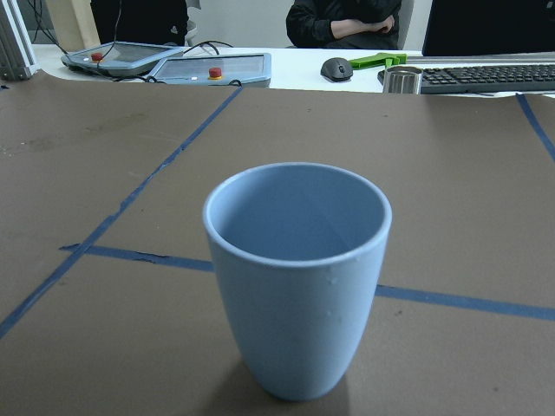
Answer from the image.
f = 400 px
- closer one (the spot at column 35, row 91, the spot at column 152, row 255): the spot at column 152, row 255
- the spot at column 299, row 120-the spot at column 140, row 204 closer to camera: the spot at column 140, row 204
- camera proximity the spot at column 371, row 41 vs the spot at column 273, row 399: the spot at column 273, row 399
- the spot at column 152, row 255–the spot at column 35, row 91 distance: 51.3cm
